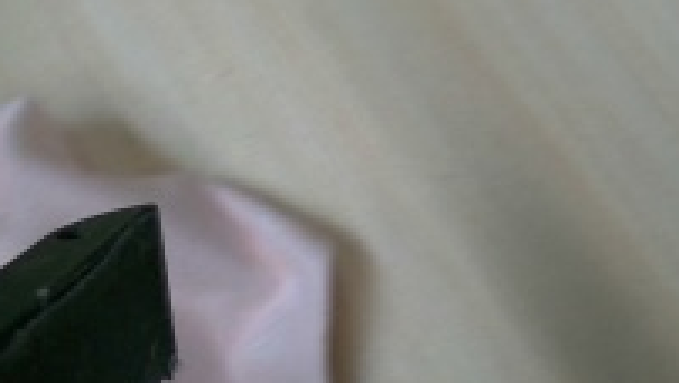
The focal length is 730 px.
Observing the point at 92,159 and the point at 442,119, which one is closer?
the point at 442,119

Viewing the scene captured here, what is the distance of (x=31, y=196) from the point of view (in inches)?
8.27

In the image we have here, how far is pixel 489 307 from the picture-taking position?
6.81 inches

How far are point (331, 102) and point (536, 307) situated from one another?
0.235 ft

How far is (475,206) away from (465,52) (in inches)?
1.49

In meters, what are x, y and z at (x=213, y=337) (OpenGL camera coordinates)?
(-0.031, -0.037, -0.193)

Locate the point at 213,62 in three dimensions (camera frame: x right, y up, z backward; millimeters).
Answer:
(-32, 34, -197)

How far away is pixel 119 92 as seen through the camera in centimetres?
20.5

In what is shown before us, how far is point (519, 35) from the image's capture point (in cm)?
17.2

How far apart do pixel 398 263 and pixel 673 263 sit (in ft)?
0.215

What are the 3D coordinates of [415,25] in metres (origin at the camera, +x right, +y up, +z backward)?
(0.019, 0.041, -0.180)

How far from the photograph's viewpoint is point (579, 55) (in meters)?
0.167

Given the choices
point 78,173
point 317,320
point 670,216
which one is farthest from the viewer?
point 78,173

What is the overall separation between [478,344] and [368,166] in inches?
2.02

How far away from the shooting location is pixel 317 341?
0.604 ft

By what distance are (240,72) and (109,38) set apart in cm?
3.9

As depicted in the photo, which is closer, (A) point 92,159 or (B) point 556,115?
(B) point 556,115

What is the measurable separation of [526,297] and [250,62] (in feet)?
0.301

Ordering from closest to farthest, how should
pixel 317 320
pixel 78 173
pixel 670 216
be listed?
1. pixel 670 216
2. pixel 317 320
3. pixel 78 173

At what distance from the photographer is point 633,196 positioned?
0.163 m

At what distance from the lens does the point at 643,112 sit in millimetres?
162

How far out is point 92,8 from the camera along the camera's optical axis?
20.8cm

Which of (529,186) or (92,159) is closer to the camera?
(529,186)
